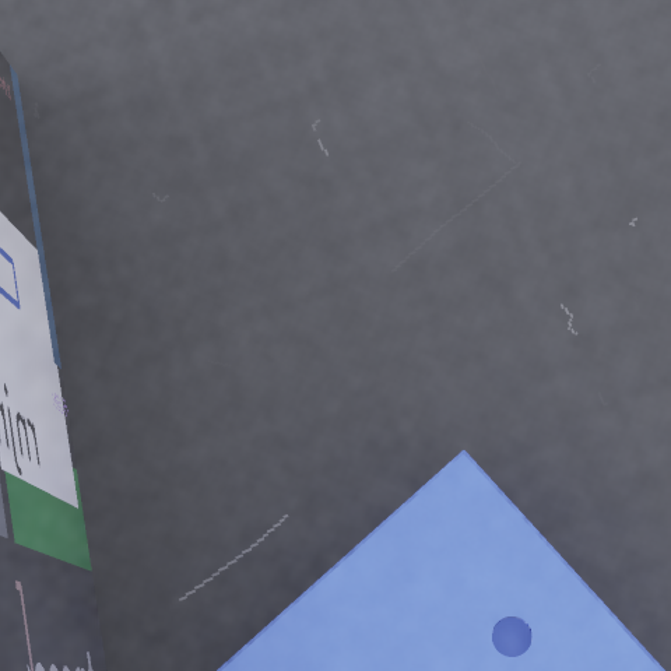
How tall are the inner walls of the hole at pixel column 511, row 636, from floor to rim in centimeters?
0.3
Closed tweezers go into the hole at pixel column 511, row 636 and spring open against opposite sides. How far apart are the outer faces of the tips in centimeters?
0.5
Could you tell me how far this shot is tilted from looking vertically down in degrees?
13
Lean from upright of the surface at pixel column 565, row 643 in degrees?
90
